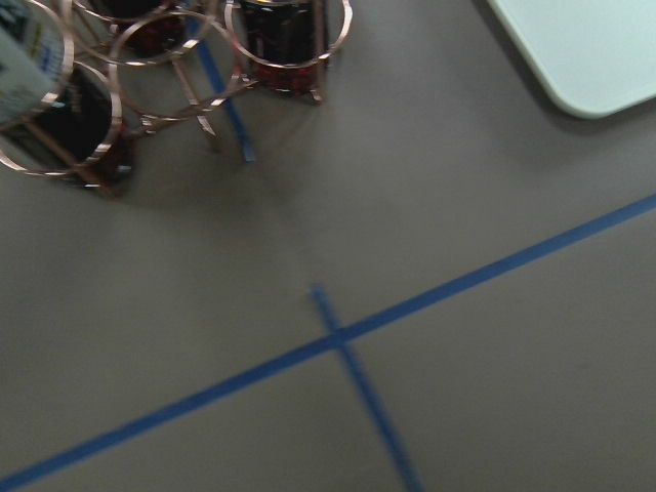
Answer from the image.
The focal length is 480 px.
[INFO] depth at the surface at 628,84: 15 inches
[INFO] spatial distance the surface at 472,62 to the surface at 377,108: 4 inches
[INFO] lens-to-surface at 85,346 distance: 13 inches
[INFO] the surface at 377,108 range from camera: 15 inches
